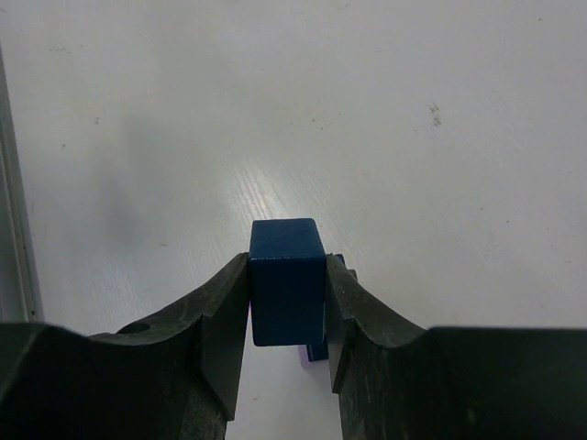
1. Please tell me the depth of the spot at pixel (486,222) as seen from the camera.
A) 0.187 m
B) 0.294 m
B
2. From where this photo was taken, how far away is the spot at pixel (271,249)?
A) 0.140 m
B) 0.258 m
A
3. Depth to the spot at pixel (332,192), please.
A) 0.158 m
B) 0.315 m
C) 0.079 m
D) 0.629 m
B
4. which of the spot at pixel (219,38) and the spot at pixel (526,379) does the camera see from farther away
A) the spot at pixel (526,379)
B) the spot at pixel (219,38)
B
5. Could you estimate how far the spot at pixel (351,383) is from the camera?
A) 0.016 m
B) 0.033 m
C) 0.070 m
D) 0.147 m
C
